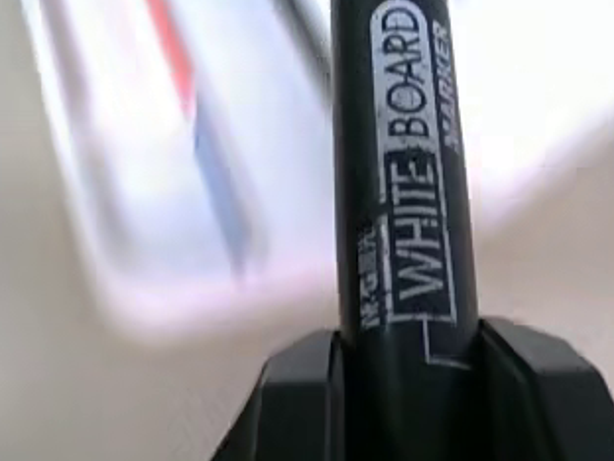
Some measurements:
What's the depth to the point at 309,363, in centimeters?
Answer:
8 cm.
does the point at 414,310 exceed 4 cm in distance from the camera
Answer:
Yes.
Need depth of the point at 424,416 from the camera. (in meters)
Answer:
0.08 m.
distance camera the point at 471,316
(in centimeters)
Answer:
9 cm.
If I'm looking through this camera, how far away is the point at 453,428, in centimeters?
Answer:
8 cm.
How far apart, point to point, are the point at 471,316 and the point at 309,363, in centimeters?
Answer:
2 cm.
